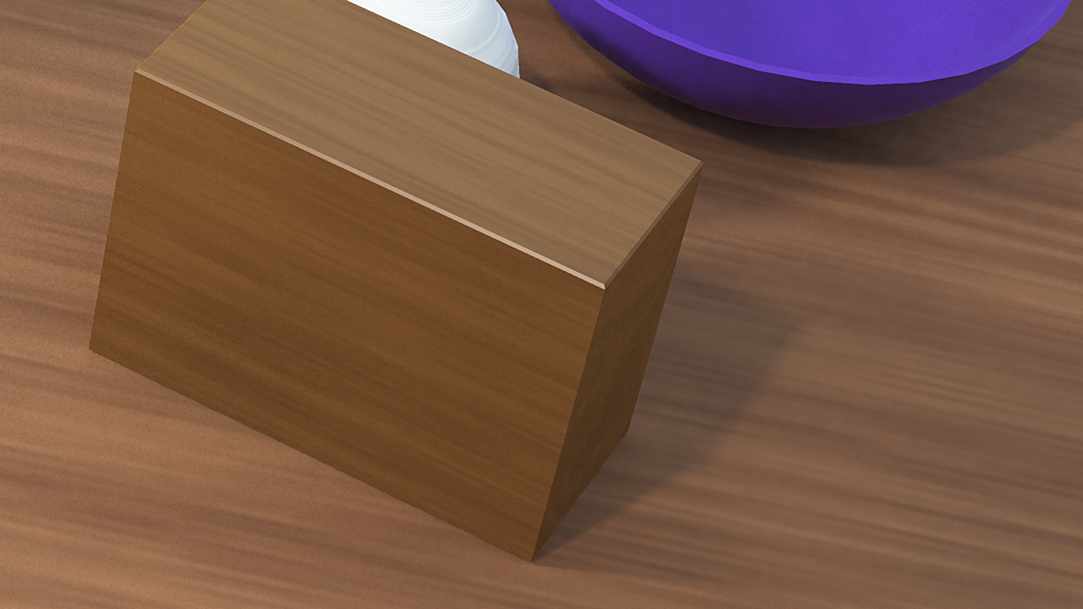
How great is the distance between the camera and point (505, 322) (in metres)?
0.884

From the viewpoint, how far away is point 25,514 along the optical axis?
2.957 ft

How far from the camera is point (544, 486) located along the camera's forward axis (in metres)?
0.905

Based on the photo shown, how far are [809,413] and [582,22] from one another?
0.396 ft

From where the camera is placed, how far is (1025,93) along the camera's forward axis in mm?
1094

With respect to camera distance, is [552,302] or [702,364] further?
[702,364]

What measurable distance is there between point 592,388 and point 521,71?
0.178 meters

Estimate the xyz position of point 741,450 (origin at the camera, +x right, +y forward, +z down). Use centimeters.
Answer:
(4.8, 96.3, 3.5)

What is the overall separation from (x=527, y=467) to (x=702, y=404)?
3.20 inches

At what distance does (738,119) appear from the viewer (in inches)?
40.94

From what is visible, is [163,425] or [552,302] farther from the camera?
[163,425]

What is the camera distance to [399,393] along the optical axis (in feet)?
2.983

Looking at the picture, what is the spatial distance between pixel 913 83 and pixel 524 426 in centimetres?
16.9

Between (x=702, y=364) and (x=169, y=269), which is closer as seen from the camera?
(x=169, y=269)

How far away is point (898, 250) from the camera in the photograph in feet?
3.386

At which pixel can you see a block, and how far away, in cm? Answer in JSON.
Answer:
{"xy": [390, 257], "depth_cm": 88.8}

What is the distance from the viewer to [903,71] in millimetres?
1081

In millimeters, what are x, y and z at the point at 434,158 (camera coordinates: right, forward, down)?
(-23, 887, -32)
